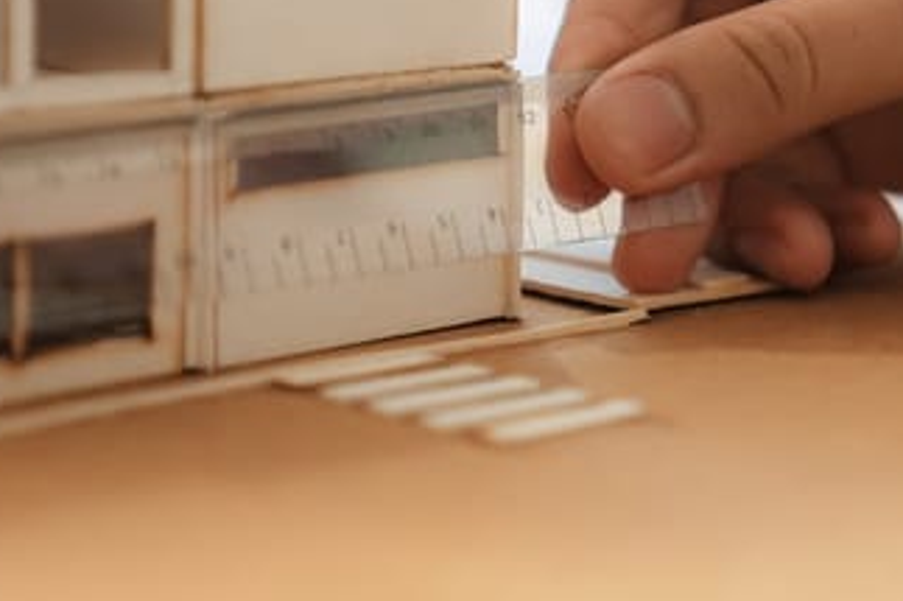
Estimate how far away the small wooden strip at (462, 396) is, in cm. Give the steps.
Edge pixels: (372, 411), (534, 378)
Real span ≈ 2.0 cm
Span in the image = sqrt((534 - 372)^2 + (411 - 378)^2) = 165 px
Focal length ≈ 5930 px
Depth = focal length * real span / span in the image = 5930 * 2.0 / 165 = 71.9 cm
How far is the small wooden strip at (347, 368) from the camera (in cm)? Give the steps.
Edge pixels: (273, 384), (435, 352)
Real span ≈ 2.1 cm
Span in the image = sqrt((435 - 273)^2 + (384 - 352)^2) = 165 px
Depth = focal length * real span / span in the image = 5930 * 2.1 / 165 = 75.5 cm
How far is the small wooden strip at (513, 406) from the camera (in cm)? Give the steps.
Edge pixels: (423, 425), (586, 393)
Real span ≈ 2.1 cm
Span in the image = sqrt((586 - 423)^2 + (425 - 393)^2) = 166 px
Depth = focal length * real span / span in the image = 5930 * 2.1 / 166 = 75.0 cm
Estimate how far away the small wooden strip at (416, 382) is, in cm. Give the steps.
Edge pixels: (326, 398), (487, 367)
Real span ≈ 2.1 cm
Span in the image = sqrt((487 - 326)^2 + (398 - 367)^2) = 164 px
Depth = focal length * real span / span in the image = 5930 * 2.1 / 164 = 75.9 cm
